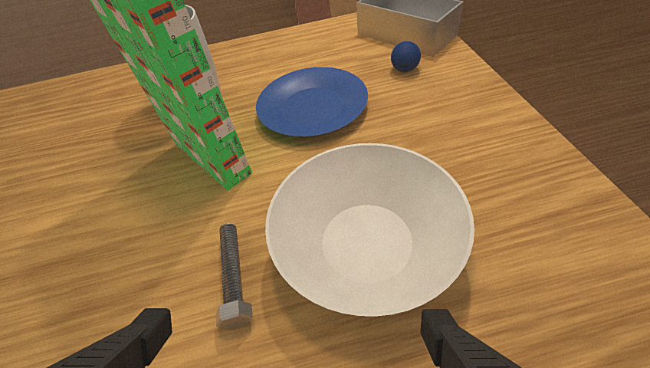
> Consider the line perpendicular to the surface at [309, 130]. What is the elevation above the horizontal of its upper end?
about 69 deg
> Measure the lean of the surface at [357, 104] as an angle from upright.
about 72 deg
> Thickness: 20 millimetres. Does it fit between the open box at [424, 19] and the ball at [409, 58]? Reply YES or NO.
YES
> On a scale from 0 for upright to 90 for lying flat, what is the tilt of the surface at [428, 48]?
about 0 deg
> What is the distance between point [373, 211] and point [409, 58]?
about 234 millimetres
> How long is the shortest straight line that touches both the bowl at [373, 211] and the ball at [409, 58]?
about 182 millimetres
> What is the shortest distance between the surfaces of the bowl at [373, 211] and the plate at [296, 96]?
about 66 millimetres
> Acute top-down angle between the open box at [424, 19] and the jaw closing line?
about 41 deg
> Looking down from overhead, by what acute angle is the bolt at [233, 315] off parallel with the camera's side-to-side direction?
about 76 deg
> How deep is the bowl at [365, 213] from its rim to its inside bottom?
about 42 millimetres
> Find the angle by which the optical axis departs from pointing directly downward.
about 41 deg
